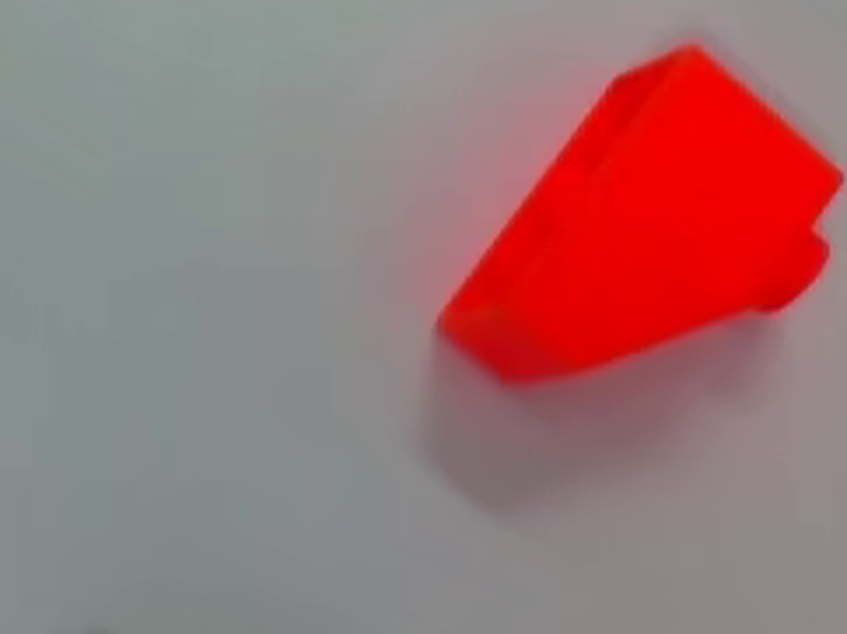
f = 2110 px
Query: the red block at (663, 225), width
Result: 2.0 centimetres
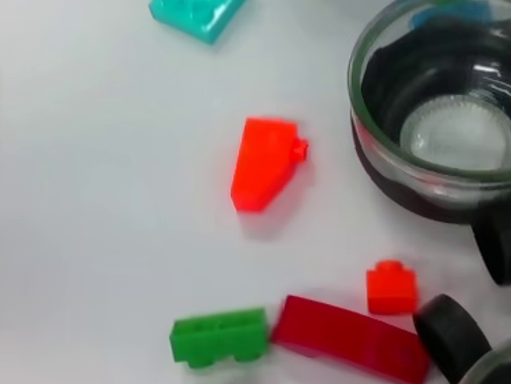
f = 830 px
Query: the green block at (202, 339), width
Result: 1.5 centimetres
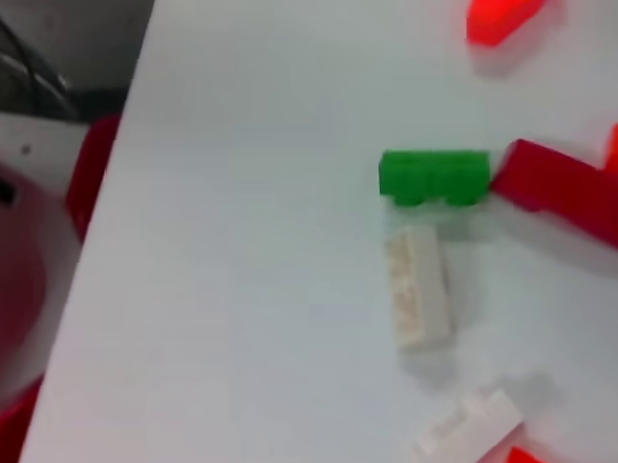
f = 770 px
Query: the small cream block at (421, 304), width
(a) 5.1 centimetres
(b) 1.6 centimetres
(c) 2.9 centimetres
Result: (b) 1.6 centimetres
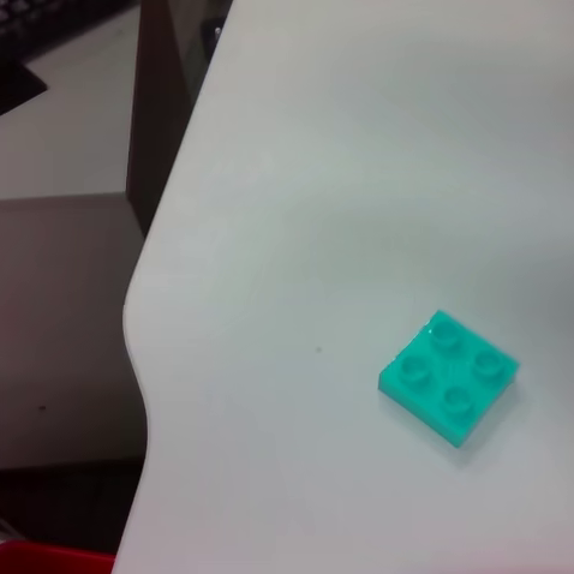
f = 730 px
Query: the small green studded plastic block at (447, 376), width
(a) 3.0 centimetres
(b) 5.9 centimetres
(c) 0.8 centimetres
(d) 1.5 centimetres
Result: (a) 3.0 centimetres
